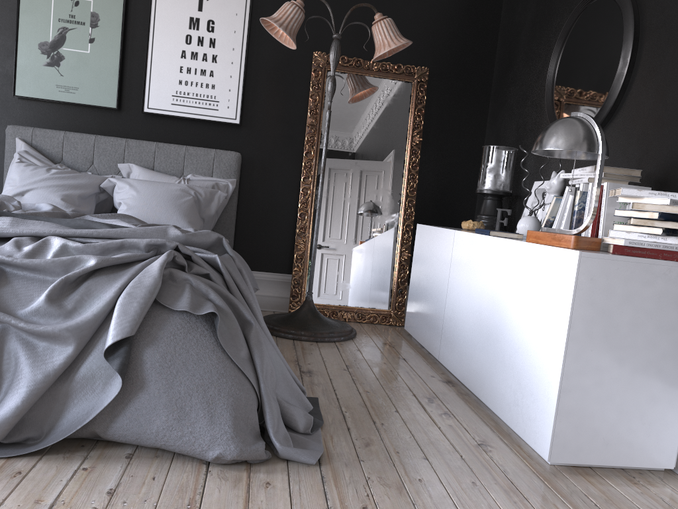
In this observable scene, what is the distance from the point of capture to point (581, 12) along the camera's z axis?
363 centimetres

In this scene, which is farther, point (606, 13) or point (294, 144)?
point (294, 144)

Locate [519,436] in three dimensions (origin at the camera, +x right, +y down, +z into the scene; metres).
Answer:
(0.83, 0.78, 2.69)

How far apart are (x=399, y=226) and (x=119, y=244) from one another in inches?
116

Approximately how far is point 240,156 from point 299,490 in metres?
3.31

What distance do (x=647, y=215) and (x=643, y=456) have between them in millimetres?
971

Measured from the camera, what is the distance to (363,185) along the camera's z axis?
4927 millimetres

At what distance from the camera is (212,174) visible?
471 cm

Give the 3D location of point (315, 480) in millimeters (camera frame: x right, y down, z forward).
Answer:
(-82, 747, 2051)

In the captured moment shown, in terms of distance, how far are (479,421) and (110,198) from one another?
325cm

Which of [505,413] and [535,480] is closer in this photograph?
[535,480]

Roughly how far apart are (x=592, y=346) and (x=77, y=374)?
1.93 meters

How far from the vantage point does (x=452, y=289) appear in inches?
143

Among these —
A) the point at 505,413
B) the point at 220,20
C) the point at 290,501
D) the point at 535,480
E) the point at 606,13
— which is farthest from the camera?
the point at 220,20

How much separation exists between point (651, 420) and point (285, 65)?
3.78m

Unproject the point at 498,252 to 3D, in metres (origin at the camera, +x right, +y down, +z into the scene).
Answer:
(0.81, -0.07, 2.99)

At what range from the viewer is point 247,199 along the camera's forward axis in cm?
493

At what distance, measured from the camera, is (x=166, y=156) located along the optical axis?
465 centimetres

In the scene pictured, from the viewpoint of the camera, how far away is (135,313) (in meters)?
2.14

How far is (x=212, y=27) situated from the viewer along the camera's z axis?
15.4 feet

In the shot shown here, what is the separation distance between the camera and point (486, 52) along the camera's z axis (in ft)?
16.6

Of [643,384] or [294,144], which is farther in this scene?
[294,144]

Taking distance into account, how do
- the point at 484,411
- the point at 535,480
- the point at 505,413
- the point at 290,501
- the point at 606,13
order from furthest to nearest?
the point at 606,13 → the point at 484,411 → the point at 505,413 → the point at 535,480 → the point at 290,501
